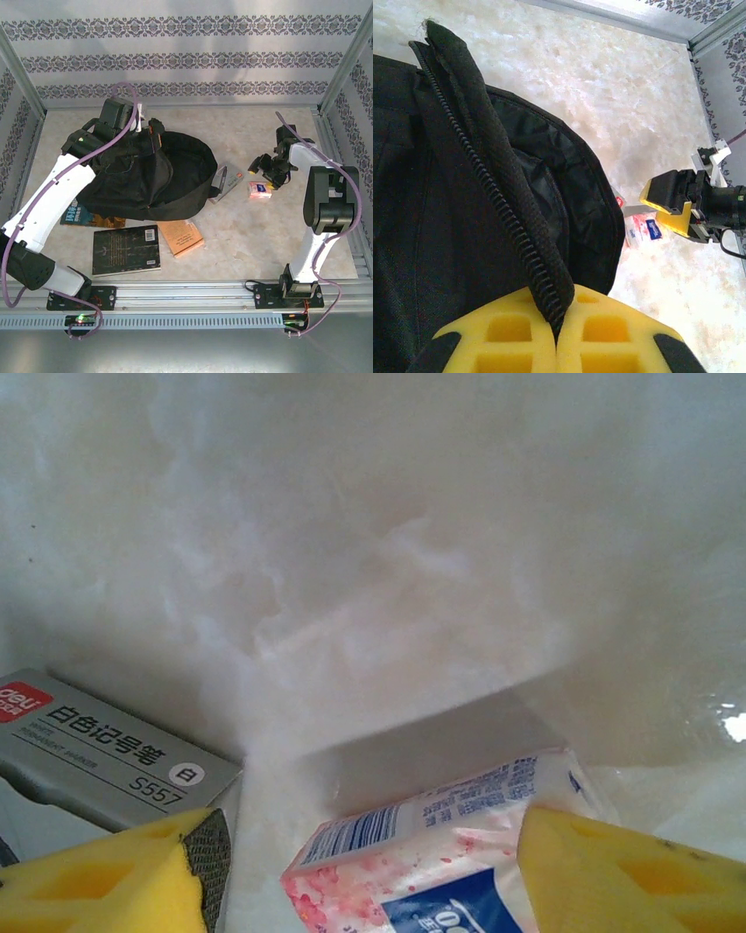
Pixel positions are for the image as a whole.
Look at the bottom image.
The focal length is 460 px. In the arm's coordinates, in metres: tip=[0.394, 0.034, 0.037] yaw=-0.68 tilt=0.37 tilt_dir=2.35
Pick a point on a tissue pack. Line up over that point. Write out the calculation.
Tissue pack: at (430, 857)
Spot straight below the gripper: (414, 755)
Offset right in the image ≈ 0.011 m
Offset up in the image ≈ -0.008 m
Image right, in the arm's axes = (cos(yaw), sin(yaw)) = (cos(-0.68), sin(-0.68)) = (0.778, -0.629)
Image up, in the arm's axes = (-sin(yaw), cos(yaw)) = (0.629, 0.778)
Move = offset right · image right + offset up · image up = 0.011 · (0.778, -0.629) + (-0.008) · (0.629, 0.778) = (0.004, -0.013) m
Target = tip + move = (0.394, 0.034) + (0.004, -0.013) = (0.398, 0.021) m
Distance to move = √(0.004² + (-0.013)²) = 0.014 m
Lined up before moving (within 0.02 m)? 0.014 < 0.02, so yes
